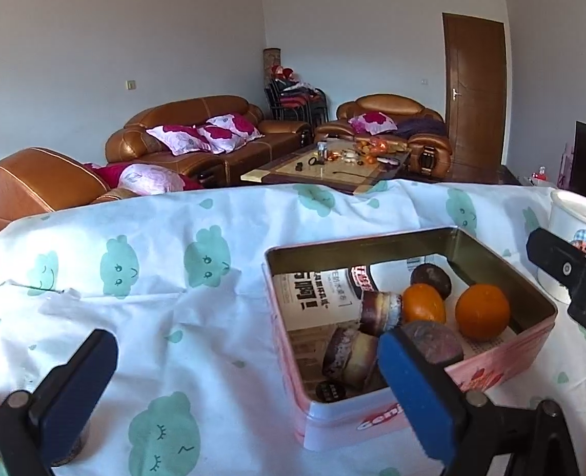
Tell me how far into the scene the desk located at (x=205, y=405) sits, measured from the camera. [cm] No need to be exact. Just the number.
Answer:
17
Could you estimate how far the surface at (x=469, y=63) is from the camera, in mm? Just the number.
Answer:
3216
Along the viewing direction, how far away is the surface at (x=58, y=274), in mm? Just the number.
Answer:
259
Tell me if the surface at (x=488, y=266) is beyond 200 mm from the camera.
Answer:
yes
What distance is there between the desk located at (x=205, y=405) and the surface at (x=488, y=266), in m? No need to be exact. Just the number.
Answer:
0.26
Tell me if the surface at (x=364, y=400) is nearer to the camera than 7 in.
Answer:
yes
